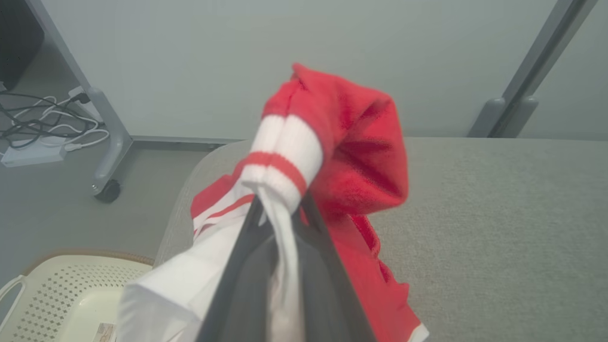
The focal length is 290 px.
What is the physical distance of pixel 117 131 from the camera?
0.76 metres

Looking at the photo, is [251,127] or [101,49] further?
[251,127]

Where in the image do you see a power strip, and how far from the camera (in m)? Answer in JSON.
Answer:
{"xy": [32, 151], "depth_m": 0.950}

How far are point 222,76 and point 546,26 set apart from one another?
626 mm

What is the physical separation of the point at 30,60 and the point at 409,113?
66.39 inches

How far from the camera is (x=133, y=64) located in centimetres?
60.2

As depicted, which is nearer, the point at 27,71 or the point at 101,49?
the point at 101,49

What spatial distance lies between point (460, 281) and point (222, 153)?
1.046ft

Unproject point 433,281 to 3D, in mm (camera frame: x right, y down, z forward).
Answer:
(114, 98, 263)

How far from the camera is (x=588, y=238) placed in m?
0.28

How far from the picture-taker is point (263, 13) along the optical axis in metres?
0.52

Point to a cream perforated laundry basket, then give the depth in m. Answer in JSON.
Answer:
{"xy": [50, 309], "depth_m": 0.560}

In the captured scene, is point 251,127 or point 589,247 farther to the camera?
point 251,127

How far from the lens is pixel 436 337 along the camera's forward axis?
0.770ft

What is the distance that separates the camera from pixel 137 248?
0.71 meters

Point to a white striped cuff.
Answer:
(280,160)

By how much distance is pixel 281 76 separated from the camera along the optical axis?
619mm

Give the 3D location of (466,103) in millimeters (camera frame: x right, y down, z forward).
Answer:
(361, -150, 660)

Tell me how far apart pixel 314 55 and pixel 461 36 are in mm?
272

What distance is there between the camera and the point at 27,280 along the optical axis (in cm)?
51.8
